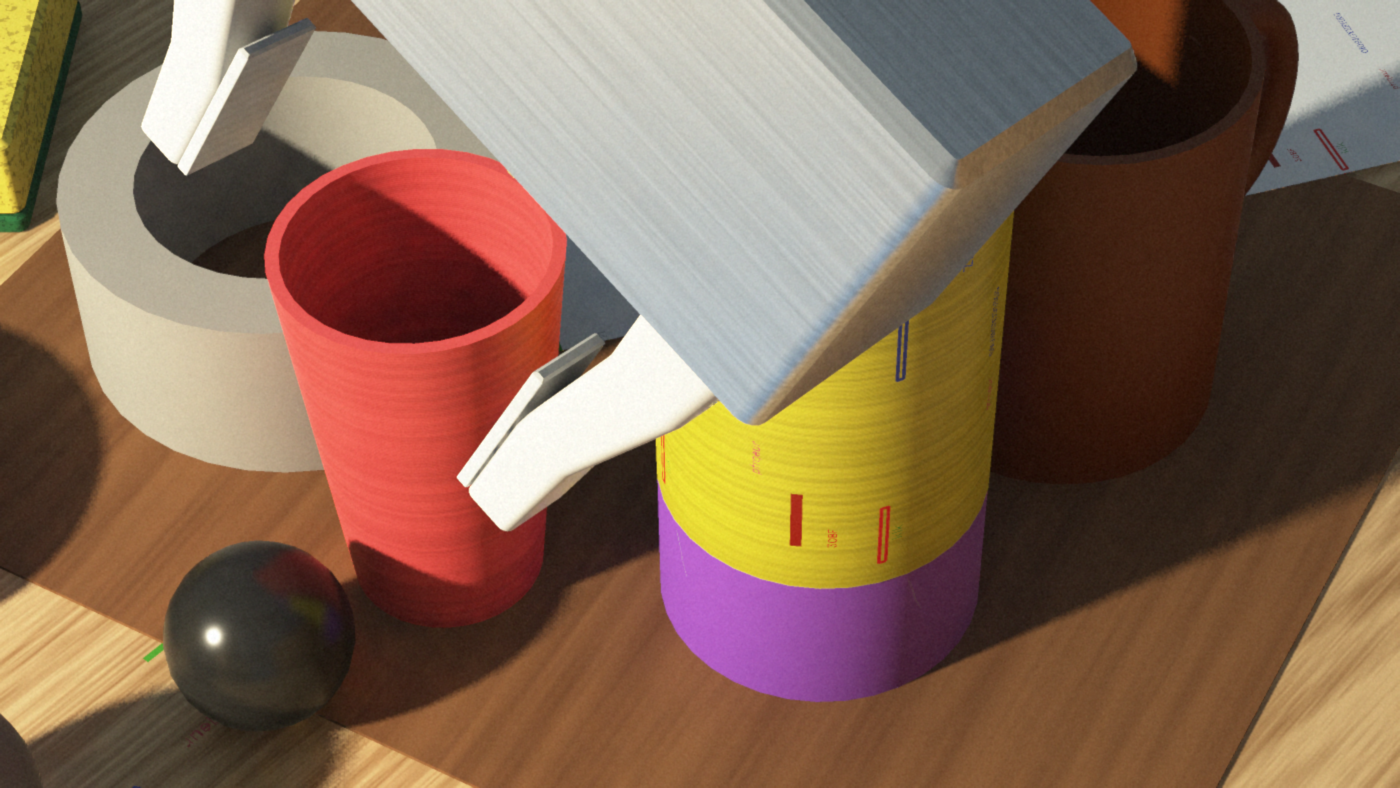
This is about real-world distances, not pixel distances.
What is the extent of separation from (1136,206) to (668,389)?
26.4 centimetres

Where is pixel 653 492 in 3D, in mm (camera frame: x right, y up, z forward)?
(-11, -24, 708)

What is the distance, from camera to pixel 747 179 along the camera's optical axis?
0.36 metres

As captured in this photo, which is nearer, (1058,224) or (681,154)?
(681,154)

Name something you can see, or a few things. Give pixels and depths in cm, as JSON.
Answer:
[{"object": "cup", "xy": [427, 401], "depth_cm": 61.3}]

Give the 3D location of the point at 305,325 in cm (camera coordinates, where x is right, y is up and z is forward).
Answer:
(-8.3, 1.4, 60.6)

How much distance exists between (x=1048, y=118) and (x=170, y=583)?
1.249 ft

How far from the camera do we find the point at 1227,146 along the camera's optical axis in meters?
0.65

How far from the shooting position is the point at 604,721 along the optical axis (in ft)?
2.16

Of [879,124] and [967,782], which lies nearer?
[879,124]

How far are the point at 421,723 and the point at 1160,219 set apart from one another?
20.3 centimetres

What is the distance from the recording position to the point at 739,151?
0.36 m

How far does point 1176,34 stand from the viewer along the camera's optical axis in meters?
0.69

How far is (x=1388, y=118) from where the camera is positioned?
0.80m

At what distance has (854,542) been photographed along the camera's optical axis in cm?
62.3

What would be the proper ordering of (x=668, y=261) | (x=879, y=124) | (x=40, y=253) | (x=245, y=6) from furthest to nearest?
(x=40, y=253), (x=245, y=6), (x=668, y=261), (x=879, y=124)

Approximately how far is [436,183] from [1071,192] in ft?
0.47

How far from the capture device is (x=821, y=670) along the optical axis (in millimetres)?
654
